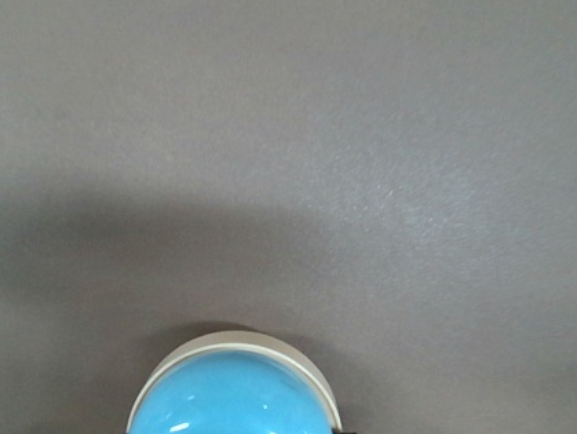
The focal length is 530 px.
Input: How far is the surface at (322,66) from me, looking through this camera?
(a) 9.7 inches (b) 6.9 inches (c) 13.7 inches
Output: b
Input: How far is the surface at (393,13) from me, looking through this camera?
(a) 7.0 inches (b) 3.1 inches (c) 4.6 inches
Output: a
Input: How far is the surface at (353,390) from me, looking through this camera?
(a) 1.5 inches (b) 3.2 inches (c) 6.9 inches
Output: c
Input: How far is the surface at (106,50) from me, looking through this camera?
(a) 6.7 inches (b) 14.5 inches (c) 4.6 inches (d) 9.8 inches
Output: a
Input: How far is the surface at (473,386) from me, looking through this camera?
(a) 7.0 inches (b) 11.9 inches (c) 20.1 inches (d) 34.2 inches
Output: a
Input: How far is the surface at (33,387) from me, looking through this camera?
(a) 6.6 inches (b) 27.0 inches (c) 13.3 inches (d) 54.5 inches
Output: a
